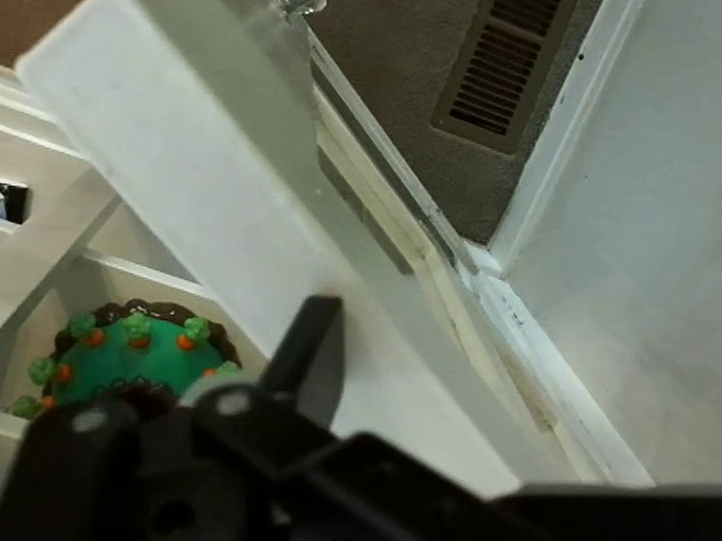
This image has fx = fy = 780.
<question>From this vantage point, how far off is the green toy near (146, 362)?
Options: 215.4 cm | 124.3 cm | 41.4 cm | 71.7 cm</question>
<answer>71.7 cm</answer>
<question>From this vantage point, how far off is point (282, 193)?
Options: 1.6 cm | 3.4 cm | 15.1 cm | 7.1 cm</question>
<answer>15.1 cm</answer>
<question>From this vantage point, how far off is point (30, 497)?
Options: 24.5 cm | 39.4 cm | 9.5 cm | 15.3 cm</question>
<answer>9.5 cm</answer>
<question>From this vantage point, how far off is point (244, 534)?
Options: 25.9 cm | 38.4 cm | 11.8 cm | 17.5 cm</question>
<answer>11.8 cm</answer>
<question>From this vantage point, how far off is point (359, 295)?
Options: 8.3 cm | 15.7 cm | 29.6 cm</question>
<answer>15.7 cm</answer>
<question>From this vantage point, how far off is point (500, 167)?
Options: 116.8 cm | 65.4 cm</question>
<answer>116.8 cm</answer>
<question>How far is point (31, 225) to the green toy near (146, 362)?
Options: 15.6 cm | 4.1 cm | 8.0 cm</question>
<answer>15.6 cm</answer>
